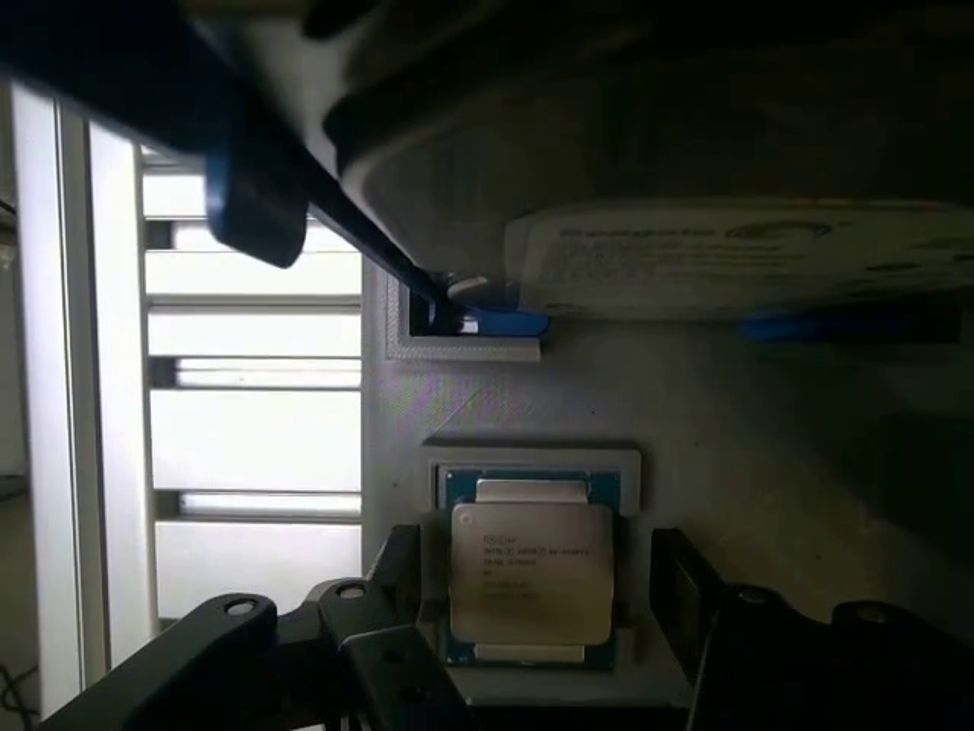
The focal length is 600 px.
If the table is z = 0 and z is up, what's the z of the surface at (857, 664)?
It's 3in up.

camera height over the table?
The camera is at 7in.

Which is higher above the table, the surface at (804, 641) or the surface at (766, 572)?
It's the surface at (804, 641).

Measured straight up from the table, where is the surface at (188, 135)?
It's 5in up.

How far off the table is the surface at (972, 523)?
It's 1in up.

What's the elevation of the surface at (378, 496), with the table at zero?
It's 0in up.

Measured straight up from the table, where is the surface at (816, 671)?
Its height is 3in.

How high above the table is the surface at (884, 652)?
Its height is 3in.

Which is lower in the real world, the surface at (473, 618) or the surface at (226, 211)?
It's the surface at (473, 618).

